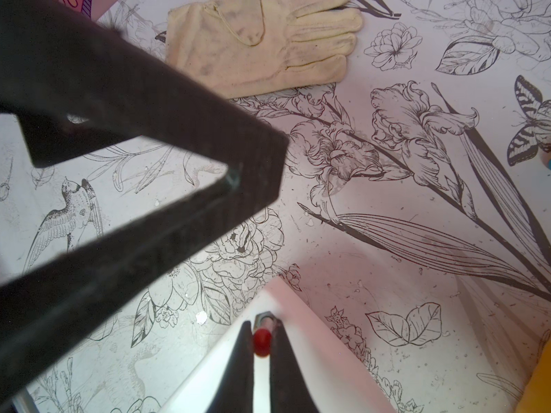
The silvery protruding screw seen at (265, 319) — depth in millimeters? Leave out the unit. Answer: 127
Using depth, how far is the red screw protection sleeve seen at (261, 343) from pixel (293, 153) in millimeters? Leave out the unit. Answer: 201
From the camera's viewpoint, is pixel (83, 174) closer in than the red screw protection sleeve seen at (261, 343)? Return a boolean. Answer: False
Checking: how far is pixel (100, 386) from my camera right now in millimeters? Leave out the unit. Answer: 226
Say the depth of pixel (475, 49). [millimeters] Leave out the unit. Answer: 275
